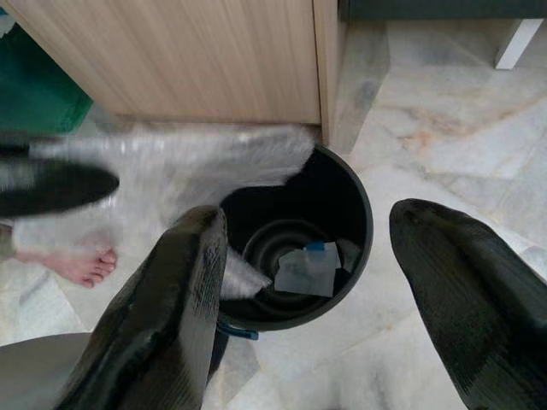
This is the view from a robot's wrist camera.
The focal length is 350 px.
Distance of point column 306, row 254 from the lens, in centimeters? roughly 71.5 cm
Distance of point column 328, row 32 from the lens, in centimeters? roughly 61.4 cm
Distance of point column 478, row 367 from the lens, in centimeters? roughly 6.5 cm
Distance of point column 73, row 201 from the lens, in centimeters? roughly 16.9 cm
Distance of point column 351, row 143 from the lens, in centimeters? roughly 81.5 cm
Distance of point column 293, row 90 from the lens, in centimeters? roughly 78.3 cm
